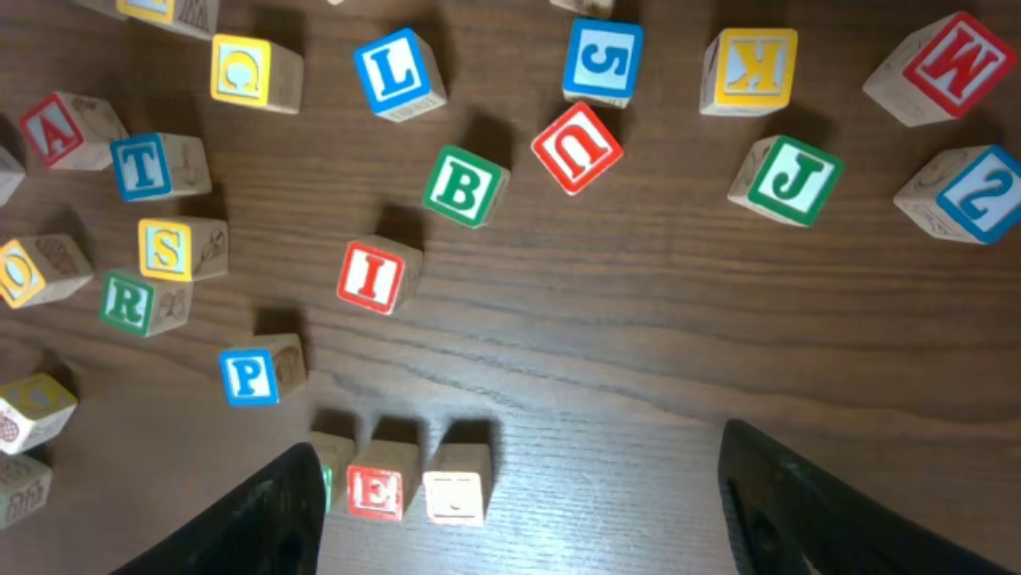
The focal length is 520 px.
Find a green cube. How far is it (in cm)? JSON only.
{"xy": [469, 181], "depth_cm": 23.6}
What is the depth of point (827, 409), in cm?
26.0
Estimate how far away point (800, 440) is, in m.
0.265
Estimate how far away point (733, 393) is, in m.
0.266
